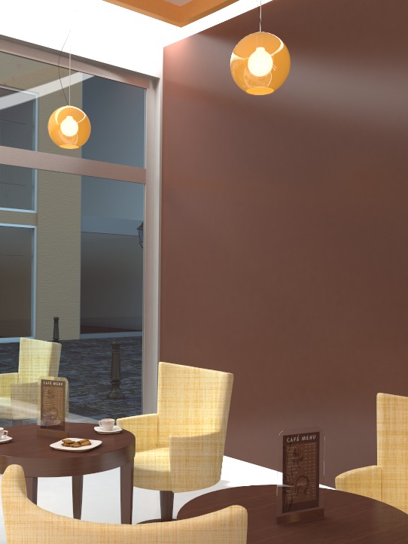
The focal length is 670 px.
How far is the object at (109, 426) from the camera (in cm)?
386.9
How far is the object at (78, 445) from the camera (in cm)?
349.4
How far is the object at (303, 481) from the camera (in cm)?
241.3
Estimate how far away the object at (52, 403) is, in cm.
372.9
